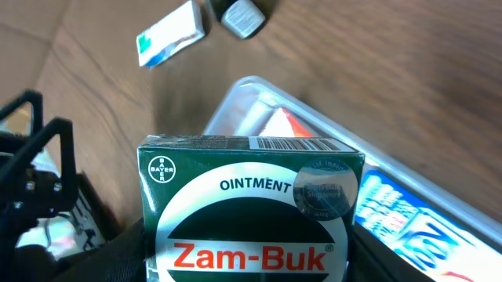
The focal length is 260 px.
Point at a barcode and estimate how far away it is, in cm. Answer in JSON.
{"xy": [279, 145], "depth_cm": 7.9}
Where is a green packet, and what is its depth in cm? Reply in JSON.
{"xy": [249, 197], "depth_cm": 7.3}
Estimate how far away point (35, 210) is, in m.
0.217
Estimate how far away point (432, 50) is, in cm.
23.7
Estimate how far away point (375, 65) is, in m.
0.260
